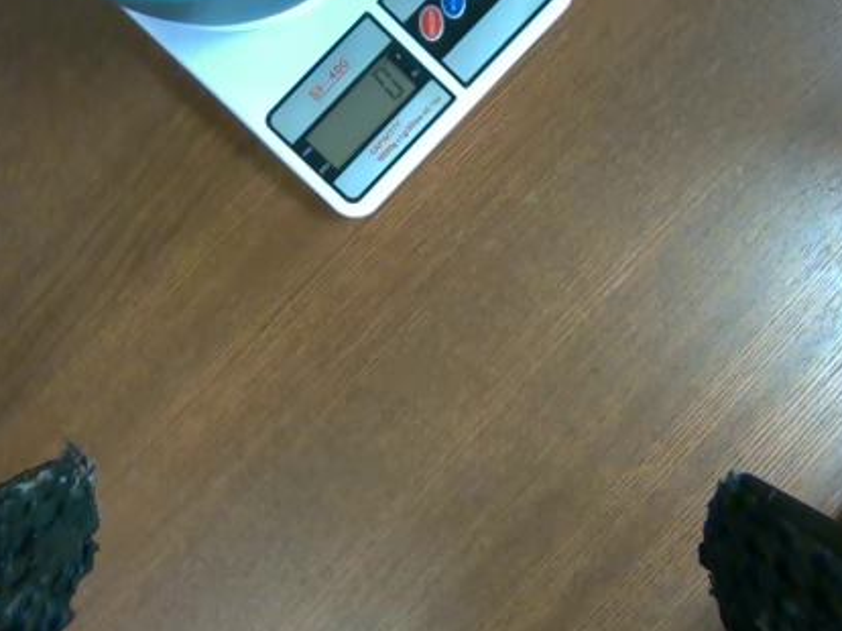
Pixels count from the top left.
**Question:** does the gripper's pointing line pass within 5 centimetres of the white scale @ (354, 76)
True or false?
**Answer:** true

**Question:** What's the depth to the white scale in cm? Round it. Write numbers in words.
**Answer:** thirty centimetres

